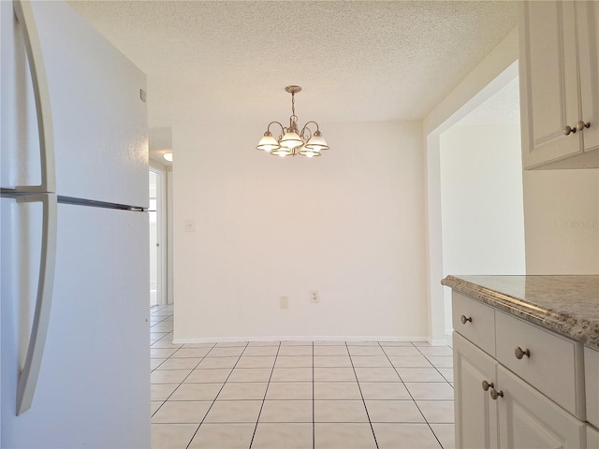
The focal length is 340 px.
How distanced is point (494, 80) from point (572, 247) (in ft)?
3.63

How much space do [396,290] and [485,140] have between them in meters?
1.84

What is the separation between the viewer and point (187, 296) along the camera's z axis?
11.3 ft

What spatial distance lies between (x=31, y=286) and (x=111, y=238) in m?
0.33

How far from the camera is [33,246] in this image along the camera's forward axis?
748 mm

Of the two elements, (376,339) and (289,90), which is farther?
(376,339)

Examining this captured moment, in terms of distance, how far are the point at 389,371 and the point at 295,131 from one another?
6.54 ft

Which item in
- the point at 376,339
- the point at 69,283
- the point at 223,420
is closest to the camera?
the point at 69,283

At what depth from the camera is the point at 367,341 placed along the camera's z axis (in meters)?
3.38

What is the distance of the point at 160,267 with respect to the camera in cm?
514

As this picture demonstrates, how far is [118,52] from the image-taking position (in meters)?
1.12

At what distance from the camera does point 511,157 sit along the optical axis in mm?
3531

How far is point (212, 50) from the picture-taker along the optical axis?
1997 mm

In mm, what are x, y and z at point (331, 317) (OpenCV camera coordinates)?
(329, 949, 3422)

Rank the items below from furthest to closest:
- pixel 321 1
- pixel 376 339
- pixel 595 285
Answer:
1. pixel 376 339
2. pixel 321 1
3. pixel 595 285

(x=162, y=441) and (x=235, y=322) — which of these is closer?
(x=162, y=441)

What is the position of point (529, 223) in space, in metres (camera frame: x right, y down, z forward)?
(1.25, -0.01, 1.83)

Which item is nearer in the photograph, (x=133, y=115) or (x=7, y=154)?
(x=7, y=154)

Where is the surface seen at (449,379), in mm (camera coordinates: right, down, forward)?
(1107, 1142, 2477)

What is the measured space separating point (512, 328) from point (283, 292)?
2.64 metres

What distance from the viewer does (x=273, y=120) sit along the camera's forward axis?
3.30m

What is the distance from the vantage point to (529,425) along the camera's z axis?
2.80 ft

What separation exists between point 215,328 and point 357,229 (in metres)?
1.77
